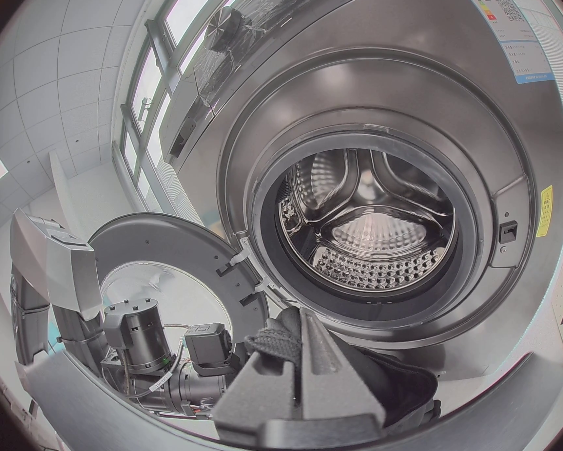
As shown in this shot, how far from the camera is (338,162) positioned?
0.448 metres

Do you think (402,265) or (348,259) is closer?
(402,265)

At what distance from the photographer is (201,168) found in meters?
0.284

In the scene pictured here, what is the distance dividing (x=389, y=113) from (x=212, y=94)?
217 mm

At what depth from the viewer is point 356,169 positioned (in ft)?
1.377

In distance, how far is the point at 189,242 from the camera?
288 mm

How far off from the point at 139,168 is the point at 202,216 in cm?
315.8

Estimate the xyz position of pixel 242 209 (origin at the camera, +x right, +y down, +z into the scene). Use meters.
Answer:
(-0.067, -0.027, 0.291)

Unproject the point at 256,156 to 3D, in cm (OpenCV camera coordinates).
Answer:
(-3.4, -9.3, 21.8)

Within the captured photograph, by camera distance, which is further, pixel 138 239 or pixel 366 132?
pixel 138 239

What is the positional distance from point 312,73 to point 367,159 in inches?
13.02

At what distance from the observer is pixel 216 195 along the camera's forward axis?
0.297 m

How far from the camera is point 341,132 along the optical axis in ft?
0.471

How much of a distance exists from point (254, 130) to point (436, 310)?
35.2 cm

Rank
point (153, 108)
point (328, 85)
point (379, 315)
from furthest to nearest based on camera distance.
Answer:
point (153, 108), point (379, 315), point (328, 85)

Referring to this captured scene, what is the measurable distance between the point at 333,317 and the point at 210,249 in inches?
10.52

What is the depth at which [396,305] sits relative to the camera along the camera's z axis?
0.254 metres

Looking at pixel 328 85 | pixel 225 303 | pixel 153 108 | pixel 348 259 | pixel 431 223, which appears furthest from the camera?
pixel 153 108

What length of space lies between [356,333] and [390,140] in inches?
13.94

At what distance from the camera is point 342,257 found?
21.41 inches

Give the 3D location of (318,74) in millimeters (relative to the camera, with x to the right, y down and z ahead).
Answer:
(33, -143, 124)

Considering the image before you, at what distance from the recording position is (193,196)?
353 mm

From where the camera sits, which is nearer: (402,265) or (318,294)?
(318,294)
